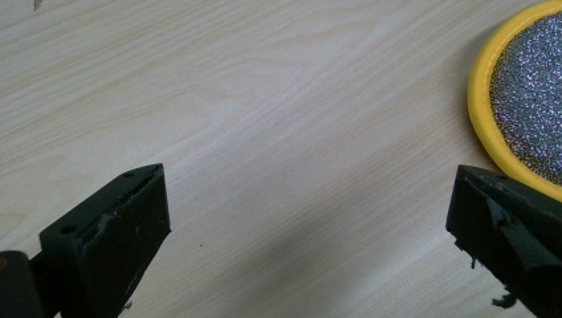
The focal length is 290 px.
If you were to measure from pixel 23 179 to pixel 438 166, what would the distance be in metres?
0.231

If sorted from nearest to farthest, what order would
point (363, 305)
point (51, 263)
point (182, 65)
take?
1. point (51, 263)
2. point (363, 305)
3. point (182, 65)

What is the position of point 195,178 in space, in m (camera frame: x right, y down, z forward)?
(-0.047, 0.010, 0.159)

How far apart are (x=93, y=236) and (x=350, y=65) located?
16.4cm

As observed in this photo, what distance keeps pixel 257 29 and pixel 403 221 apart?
147 millimetres

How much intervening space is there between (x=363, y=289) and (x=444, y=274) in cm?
4.1

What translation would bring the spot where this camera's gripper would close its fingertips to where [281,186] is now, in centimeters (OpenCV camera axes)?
(-0.9, 0.7, 4.3)

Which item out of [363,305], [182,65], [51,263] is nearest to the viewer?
[51,263]

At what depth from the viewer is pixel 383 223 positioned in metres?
0.150

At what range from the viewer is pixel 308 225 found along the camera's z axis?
0.492 ft

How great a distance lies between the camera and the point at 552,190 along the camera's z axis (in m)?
0.138

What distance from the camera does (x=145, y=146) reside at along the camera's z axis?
165 mm

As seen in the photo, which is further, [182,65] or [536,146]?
[182,65]

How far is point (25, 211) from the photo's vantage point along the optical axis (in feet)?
0.505

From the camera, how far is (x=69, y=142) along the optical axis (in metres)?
0.166

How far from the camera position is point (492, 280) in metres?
0.140

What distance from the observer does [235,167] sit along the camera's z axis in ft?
0.525

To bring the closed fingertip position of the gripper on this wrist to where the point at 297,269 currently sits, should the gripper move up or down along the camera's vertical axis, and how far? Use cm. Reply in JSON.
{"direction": "down", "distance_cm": 4.8}

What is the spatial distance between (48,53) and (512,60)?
27.8 centimetres

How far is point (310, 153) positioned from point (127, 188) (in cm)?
10.5

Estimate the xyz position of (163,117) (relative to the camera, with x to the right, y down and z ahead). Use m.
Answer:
(-0.070, -0.025, 0.170)

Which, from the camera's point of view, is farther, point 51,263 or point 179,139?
point 179,139

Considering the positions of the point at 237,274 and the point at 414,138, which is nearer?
the point at 237,274

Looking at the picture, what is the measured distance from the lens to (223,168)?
16.0cm

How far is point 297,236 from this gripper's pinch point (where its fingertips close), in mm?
48

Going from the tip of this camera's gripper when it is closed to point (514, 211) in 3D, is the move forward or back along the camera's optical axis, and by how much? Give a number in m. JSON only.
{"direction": "back", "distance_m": 0.046}

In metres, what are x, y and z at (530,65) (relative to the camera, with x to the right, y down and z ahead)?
(0.132, -0.050, 0.151)
